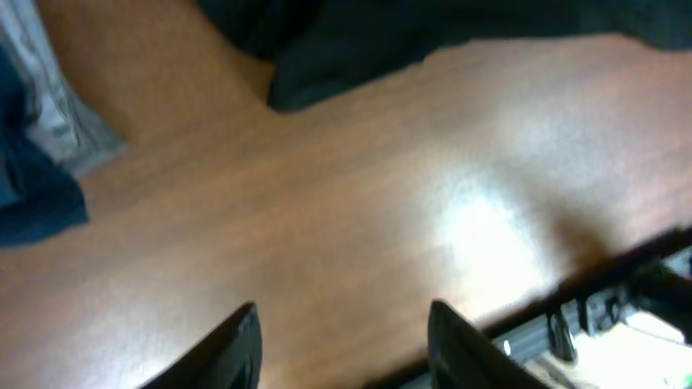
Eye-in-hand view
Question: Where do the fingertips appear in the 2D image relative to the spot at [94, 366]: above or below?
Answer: above

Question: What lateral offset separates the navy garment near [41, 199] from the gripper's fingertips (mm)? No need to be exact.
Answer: 197 mm left

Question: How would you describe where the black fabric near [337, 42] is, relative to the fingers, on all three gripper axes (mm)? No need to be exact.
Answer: 8 mm left, 58 mm up and 242 mm forward

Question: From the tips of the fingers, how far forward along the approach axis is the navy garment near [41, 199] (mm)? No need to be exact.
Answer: 129 mm

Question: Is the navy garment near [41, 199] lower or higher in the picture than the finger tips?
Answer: higher

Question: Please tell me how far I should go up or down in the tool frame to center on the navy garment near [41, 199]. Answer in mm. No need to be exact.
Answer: 29 mm down

